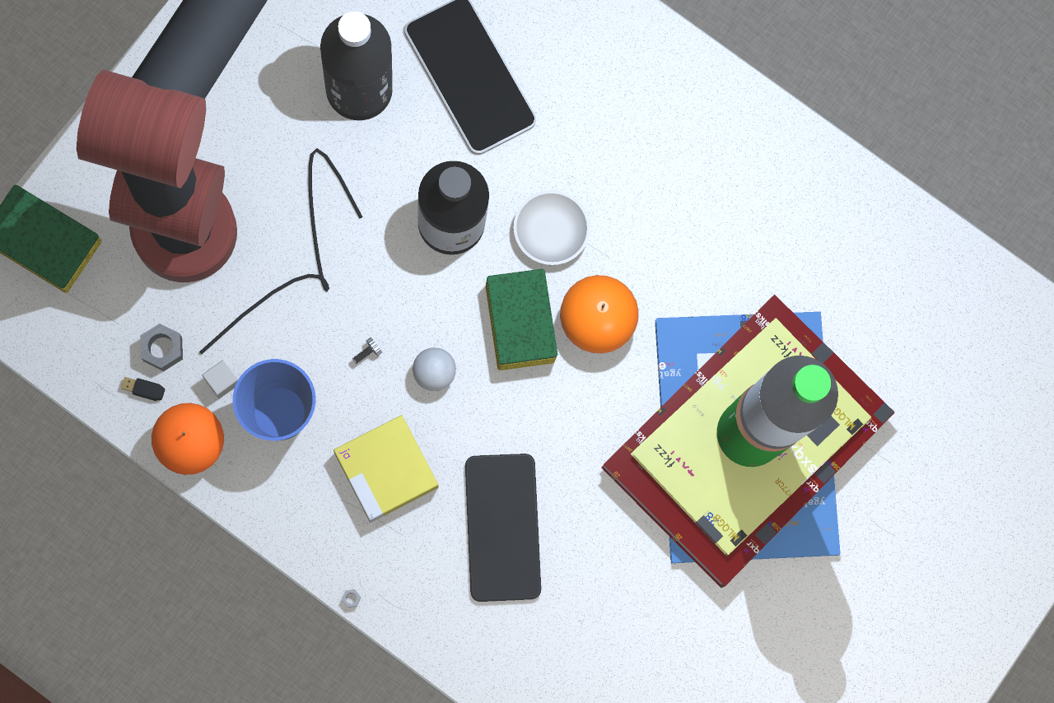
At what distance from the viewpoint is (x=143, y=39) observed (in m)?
1.988

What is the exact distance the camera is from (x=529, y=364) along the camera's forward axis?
1934 millimetres

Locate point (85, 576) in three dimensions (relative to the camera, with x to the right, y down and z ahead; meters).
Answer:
(-0.630, 0.321, 2.792)

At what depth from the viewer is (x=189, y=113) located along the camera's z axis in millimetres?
1591

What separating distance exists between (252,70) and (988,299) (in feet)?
2.572

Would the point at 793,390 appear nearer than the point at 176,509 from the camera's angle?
Yes

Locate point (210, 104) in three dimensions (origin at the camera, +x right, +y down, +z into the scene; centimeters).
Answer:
(-32.0, -25.0, 198.0)

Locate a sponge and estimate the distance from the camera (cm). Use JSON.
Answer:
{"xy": [521, 319], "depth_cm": 191.8}

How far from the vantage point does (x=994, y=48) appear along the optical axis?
3022 mm

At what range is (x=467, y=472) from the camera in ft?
6.295

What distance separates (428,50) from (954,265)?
580 millimetres

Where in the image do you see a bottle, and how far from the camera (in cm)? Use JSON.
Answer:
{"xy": [789, 402], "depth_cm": 164.1}

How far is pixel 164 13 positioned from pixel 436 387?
1.573 feet

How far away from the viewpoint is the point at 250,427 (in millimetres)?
1858

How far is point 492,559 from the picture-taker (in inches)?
74.98

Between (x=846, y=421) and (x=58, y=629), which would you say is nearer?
(x=846, y=421)

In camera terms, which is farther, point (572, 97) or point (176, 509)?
point (176, 509)

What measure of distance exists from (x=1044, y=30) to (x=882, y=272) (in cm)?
120.6

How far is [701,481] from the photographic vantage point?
6.203 ft
